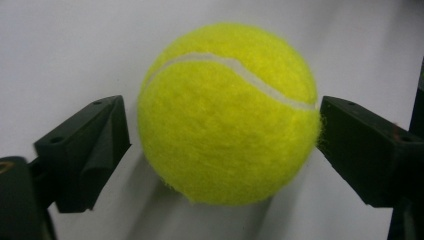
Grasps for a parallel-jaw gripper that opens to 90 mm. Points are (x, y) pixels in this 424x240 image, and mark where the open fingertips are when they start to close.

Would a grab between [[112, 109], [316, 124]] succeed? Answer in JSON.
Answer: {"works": true}

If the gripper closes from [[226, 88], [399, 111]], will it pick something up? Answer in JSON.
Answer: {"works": false, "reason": "finger_hits_object"}

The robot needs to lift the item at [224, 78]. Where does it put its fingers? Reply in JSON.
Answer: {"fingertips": [[131, 67], [316, 177]]}

